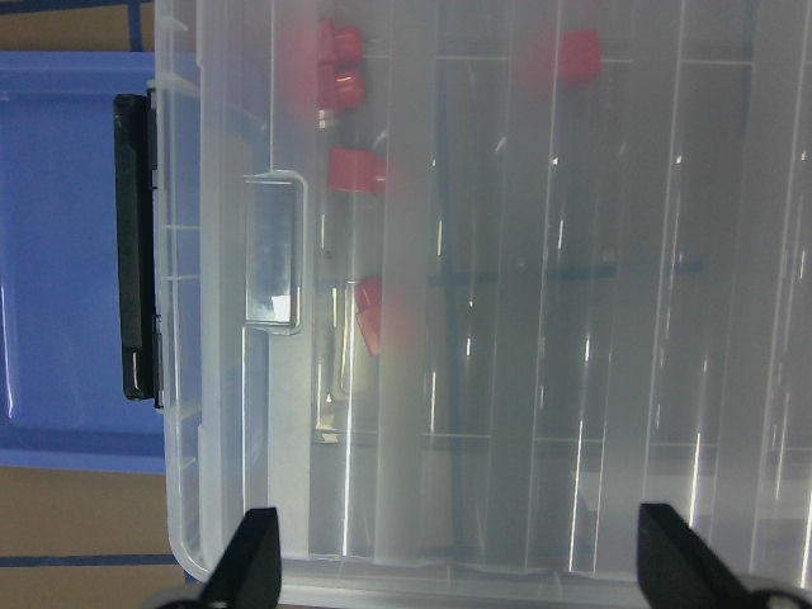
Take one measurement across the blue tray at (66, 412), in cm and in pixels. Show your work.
True size ≈ 32.5 cm
Opposite edges: (81, 53), (81, 468)
Apparent size = 468 - 53 = 415 px
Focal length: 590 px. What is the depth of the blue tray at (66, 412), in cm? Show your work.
Depth = focal length * true size / apparent size = 590 * 32.5 / 415 = 46.2 cm
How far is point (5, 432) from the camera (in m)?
0.490
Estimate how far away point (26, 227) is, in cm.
48.0
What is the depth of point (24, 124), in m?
0.471
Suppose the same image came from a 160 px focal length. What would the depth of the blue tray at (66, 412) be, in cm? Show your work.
Depth = focal length * true size / apparent size = 160 * 32.5 / 415 = 12.5 cm
